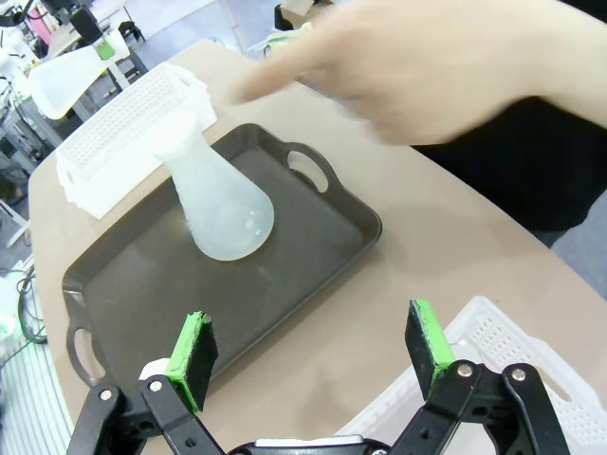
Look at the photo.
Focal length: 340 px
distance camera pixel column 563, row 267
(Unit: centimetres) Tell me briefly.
Maybe 30.9 cm.
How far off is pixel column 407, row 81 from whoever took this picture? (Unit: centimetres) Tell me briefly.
Around 14.4 cm.
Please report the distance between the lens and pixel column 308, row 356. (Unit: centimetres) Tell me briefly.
About 33.3 cm from the camera.
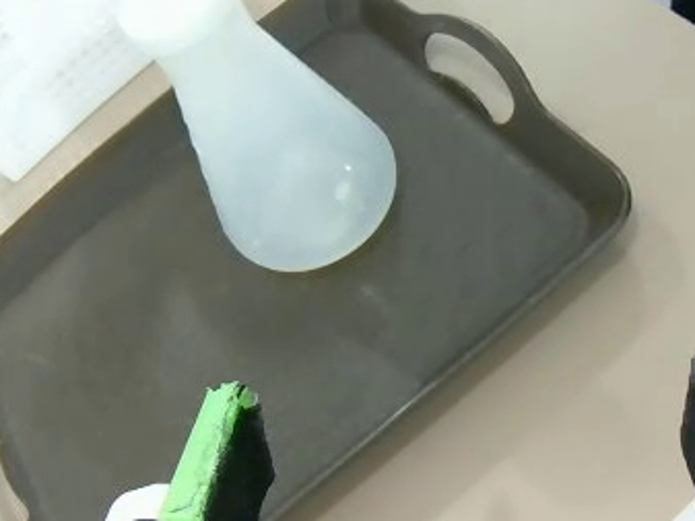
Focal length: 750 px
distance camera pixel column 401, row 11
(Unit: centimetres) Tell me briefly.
Maybe 45.5 cm.
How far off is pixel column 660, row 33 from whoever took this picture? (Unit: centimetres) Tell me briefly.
Around 41.1 cm.
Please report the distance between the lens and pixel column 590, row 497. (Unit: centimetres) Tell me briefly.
About 31.1 cm from the camera.
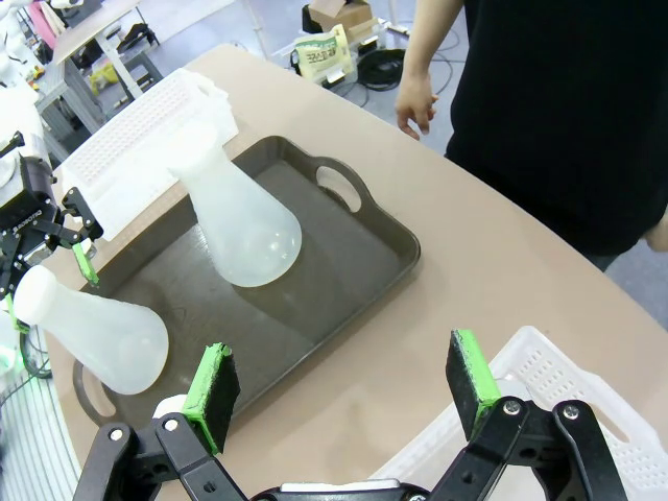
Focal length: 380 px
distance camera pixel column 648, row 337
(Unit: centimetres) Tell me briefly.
Maybe 27.9 cm.
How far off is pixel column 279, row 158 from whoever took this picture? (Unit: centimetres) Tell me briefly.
Around 50.0 cm.
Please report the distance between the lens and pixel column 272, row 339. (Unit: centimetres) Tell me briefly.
About 37.2 cm from the camera.
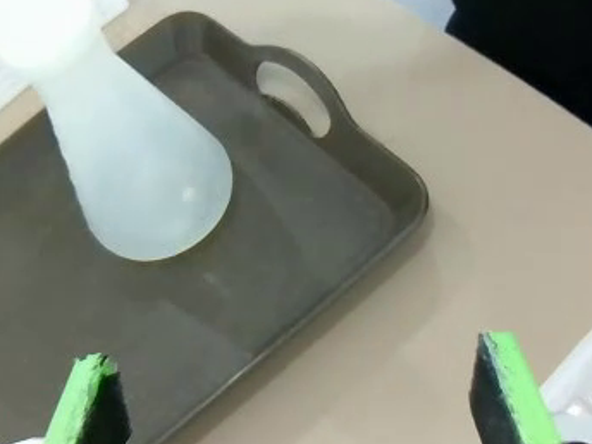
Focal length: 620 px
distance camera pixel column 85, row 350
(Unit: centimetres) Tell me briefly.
Maybe 38.5 cm.
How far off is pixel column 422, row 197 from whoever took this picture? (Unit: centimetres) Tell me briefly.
Around 35.7 cm.
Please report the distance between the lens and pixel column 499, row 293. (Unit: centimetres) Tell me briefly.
About 34.9 cm from the camera.
